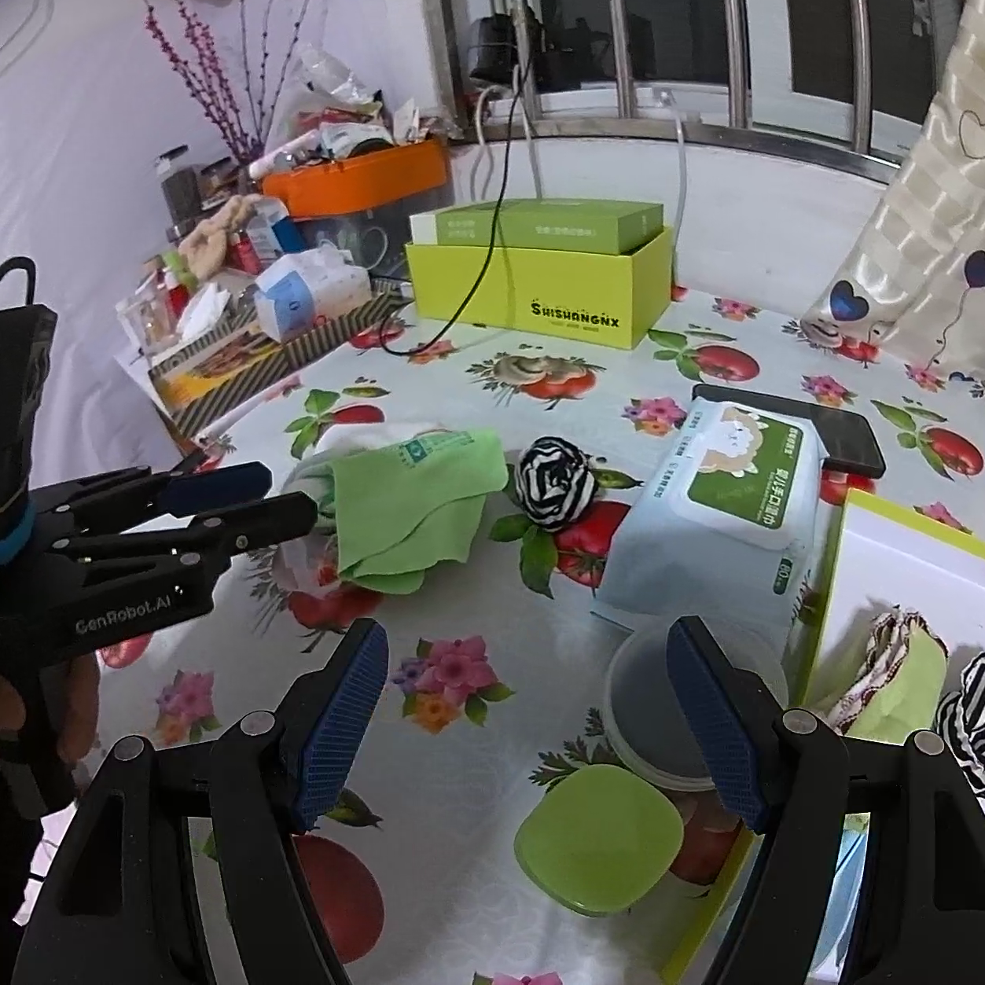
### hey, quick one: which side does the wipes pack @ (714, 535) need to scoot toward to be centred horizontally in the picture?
Left

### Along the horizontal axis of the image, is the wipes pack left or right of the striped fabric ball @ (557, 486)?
Right

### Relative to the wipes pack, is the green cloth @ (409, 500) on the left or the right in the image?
Left

